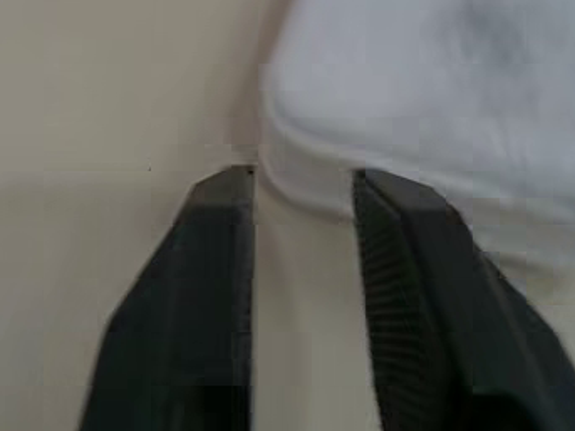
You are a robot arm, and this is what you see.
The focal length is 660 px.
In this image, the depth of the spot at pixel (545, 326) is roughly 2.7in.
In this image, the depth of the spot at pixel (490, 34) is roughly 4.7in.
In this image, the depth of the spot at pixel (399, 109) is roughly 4.4in.
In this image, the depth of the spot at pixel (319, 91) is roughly 4.5in.
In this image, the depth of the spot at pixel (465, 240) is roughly 2.9in.
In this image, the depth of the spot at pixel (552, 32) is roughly 4.8in.
